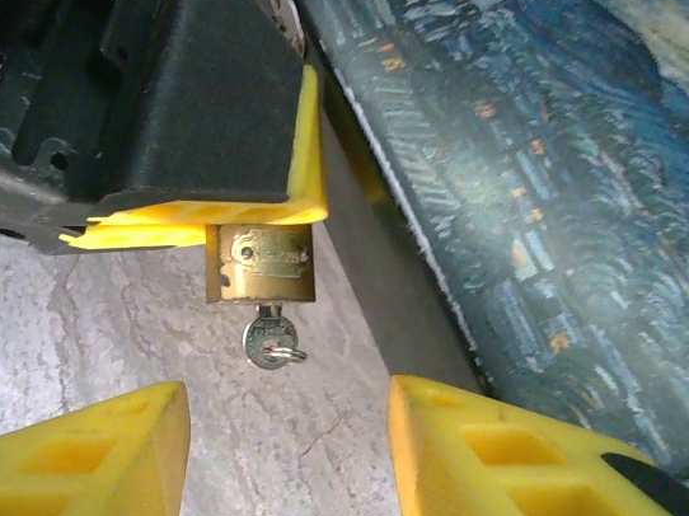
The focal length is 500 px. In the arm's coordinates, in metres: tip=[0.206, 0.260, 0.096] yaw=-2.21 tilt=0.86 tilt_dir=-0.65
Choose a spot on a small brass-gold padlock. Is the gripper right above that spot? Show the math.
Small brass-gold padlock: pixel (261, 267)
Going straight down, the gripper lands at: (288, 417)
Gap right in the image ≈ -0.006 m
Gap up in the image ≈ 0.032 m
Image right, in the arm's axes = (cos(yaw), sin(yaw)) = (cos(-2.21), sin(-2.21)) = (-0.597, -0.803)
Image up, in the arm's axes = (-sin(yaw), cos(yaw)) = (0.803, -0.597)
Move = gap right × image right + gap up × image up = -0.006 × (-0.597, -0.803) + 0.032 × (0.803, -0.597) = (0.029, -0.014) m
Target = tip + move = (0.206, 0.260) + (0.029, -0.014) = (0.235, 0.246) m
Distance to move = √(0.029² + (-0.014)²) = 0.032 m
Lined up (within 0.02 m)? 0.032 ≥ 0.02, so no
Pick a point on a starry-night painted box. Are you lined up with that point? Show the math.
Starry-night painted box: pixel (510, 126)
Going straight down, the gripper lands at: (288, 417)
Gap right in the image ≈ 0.050 m
Gap up in the image ≈ 0.055 m
Image right, in the arm's axes = (cos(yaw), sin(yaw)) = (cos(-2.21), sin(-2.21)) = (-0.597, -0.803)
Image up, in the arm's axes = (-sin(yaw), cos(yaw)) = (0.803, -0.597)
Move = gap right × image right + gap up × image up = 0.050 × (-0.597, -0.803) + 0.055 × (0.803, -0.597) = (0.014, -0.073) m
Target = tip + move = (0.206, 0.260) + (0.014, -0.073) = (0.220, 0.187) m
Distance to move = √(0.014² + (-0.073)²) = 0.074 m
Lined up (within 0.02 m)? 0.074 ≥ 0.02, so no
